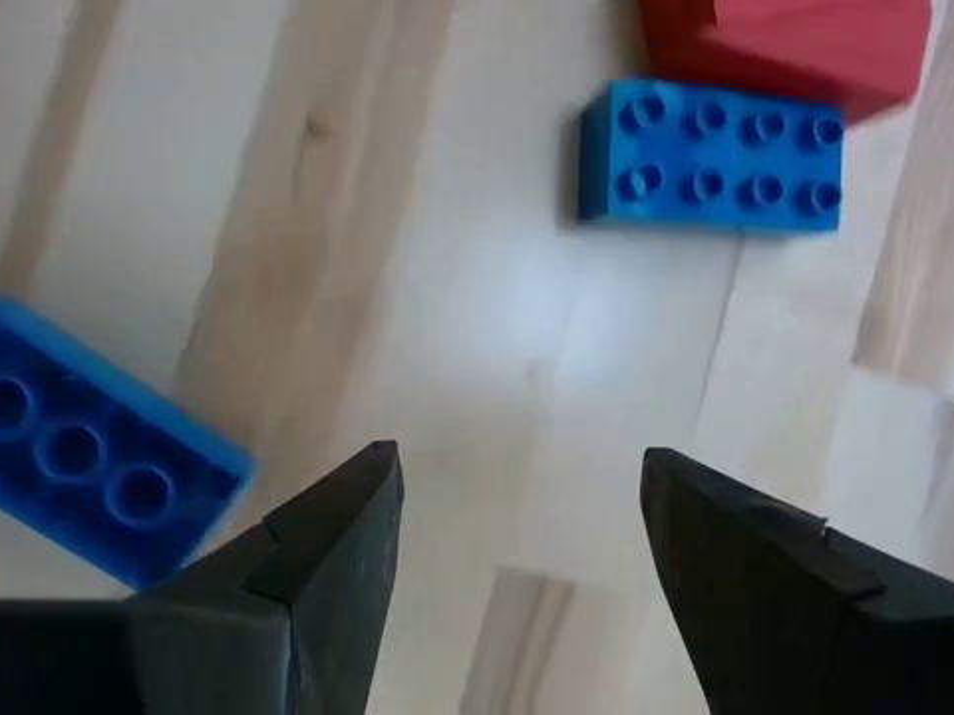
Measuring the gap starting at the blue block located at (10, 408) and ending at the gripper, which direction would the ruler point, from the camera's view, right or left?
Right
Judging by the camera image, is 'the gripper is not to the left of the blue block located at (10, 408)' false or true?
True
